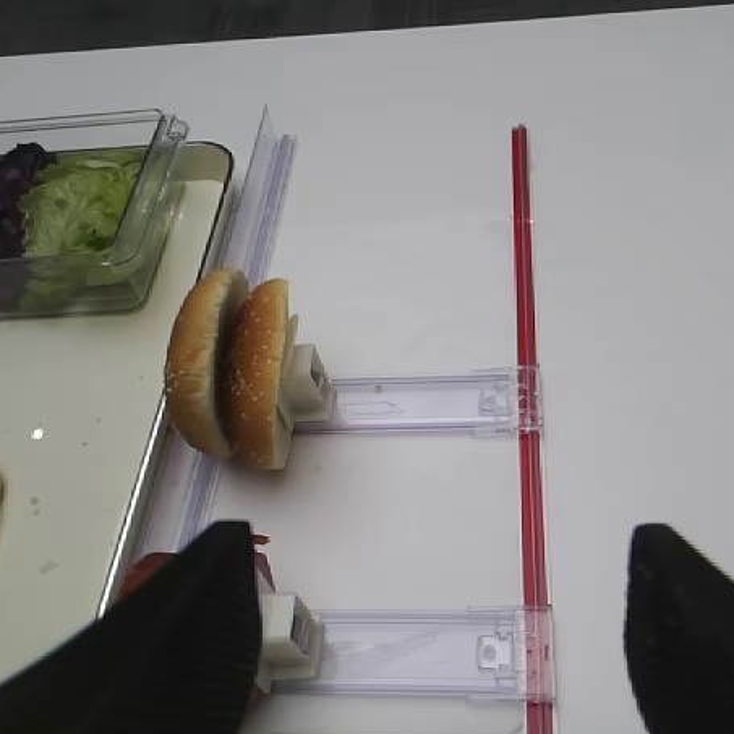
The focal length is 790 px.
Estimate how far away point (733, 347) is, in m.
0.414
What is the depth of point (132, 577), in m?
0.332
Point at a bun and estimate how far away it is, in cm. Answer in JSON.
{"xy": [203, 328], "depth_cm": 34.1}
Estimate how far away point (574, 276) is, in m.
0.452
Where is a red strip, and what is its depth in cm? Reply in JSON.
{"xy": [533, 554], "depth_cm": 35.5}
